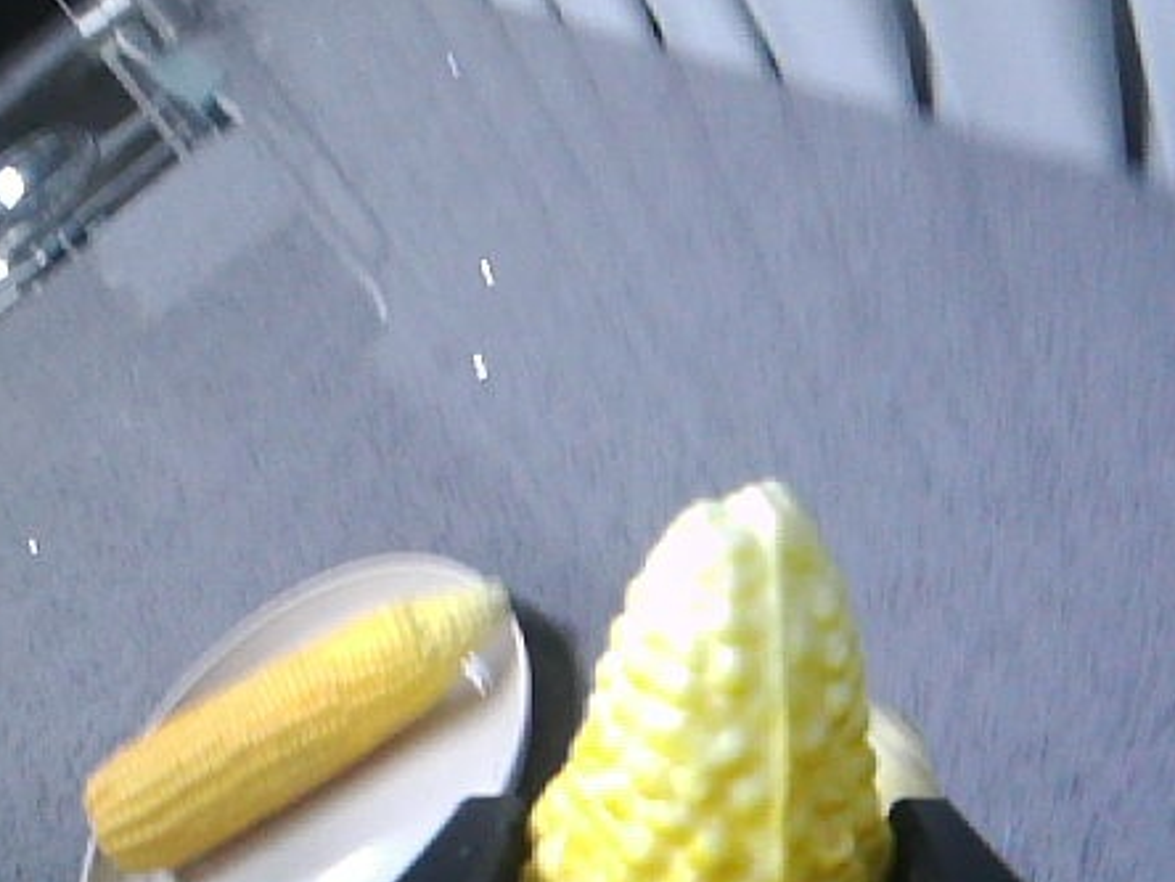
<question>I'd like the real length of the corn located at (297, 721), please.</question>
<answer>6.9 inches or so.</answer>
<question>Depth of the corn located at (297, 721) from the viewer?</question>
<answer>18.5 inches or so.</answer>
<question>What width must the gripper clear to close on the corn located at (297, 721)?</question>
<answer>My estimate is 1.9 inches.</answer>
